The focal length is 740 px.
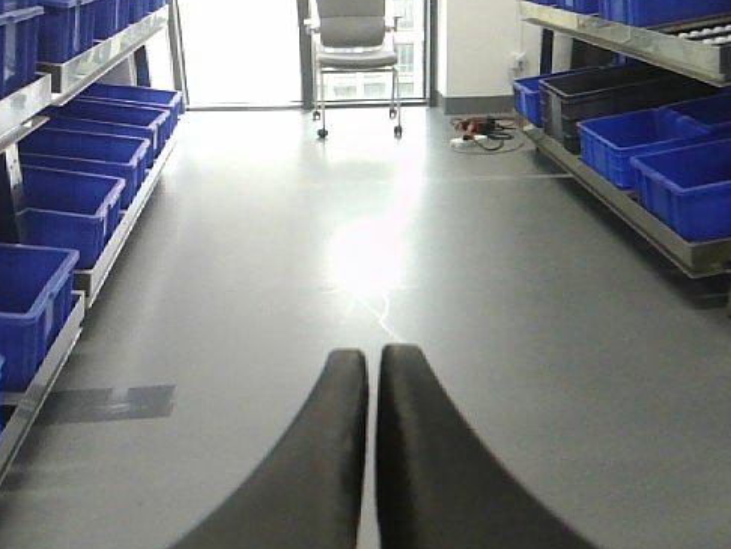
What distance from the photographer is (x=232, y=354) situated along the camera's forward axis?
1999 millimetres

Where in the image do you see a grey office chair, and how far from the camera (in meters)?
(352, 41), 4.401 meters

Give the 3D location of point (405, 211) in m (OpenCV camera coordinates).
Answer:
(0.162, -0.255, 2.990)

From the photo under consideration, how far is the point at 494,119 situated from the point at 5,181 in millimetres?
3069

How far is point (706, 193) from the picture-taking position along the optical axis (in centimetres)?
203.9

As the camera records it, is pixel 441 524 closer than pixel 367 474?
Yes

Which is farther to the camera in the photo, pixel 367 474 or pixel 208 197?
pixel 208 197

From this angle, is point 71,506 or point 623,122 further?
point 623,122

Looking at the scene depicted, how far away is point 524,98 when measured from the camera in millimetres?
3485

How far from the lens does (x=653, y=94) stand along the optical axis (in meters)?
2.882

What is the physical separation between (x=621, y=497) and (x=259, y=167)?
2550 mm

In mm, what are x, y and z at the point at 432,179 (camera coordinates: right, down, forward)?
(307, -433, 3368)

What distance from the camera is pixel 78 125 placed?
2782mm

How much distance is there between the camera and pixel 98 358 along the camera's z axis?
200.0cm

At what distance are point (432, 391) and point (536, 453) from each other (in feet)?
5.206

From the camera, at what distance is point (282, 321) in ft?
7.102

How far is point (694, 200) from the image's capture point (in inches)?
80.59

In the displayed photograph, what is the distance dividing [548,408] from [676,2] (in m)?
1.382
